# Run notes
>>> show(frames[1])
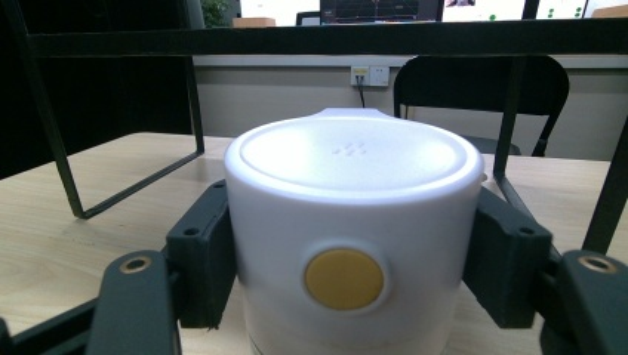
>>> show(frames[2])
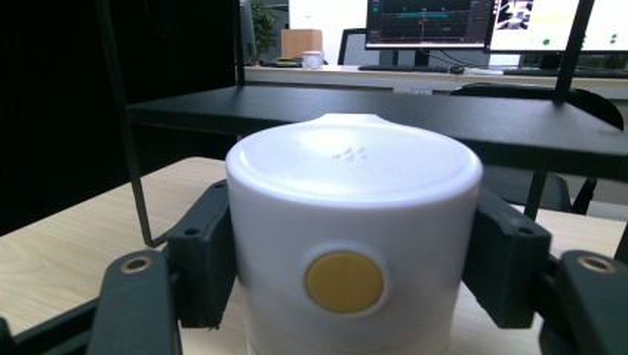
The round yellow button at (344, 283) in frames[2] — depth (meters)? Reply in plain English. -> I'd estimate 0.064 m.
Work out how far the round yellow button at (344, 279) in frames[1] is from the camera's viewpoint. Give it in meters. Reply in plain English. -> Roughly 0.066 m.
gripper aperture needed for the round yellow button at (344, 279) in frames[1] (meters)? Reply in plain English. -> The round yellow button at (344, 279) in frames[1]: about 0.016 m.
